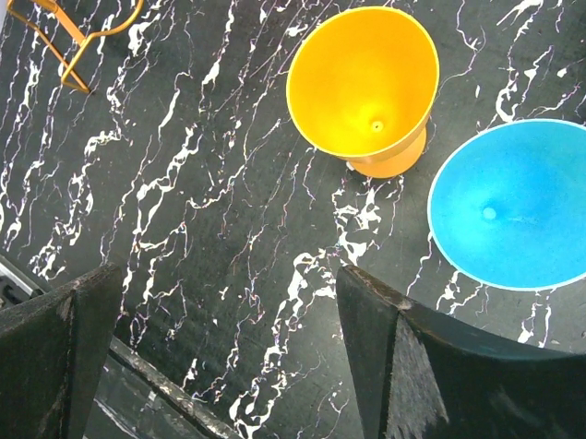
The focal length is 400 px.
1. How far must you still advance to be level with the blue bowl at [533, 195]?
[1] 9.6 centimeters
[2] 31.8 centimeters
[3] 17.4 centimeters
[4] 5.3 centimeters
[1]
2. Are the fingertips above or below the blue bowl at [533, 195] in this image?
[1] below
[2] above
[1]
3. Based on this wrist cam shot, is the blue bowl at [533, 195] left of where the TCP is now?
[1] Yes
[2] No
[2]
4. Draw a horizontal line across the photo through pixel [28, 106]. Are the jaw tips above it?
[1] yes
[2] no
[2]
